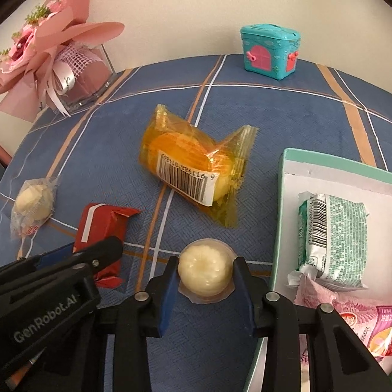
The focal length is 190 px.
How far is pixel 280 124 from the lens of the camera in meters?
0.17

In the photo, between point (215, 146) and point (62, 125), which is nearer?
point (215, 146)

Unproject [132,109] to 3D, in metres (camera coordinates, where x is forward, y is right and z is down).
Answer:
(0.241, -0.093, -0.128)

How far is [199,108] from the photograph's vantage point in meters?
0.21

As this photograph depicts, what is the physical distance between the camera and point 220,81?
0.23m

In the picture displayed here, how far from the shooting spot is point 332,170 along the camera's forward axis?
0.12 m

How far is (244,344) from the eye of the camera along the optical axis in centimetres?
9.3

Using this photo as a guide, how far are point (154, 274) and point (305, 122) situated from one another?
21.3 cm

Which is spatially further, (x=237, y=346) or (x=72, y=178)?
(x=72, y=178)

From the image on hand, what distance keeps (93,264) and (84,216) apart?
0.06 m

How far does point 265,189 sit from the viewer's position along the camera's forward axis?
144 millimetres

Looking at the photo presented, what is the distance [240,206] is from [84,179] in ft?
0.60

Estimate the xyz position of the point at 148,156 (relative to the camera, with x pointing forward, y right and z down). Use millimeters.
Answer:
(141, -37, -31)

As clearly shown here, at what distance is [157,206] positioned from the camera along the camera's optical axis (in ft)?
0.52

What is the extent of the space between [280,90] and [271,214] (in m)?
0.18

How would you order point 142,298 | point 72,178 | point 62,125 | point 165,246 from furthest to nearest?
point 62,125, point 72,178, point 165,246, point 142,298

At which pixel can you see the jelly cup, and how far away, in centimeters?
(205,268), 9.1 centimeters

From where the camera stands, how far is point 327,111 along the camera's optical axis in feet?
0.57
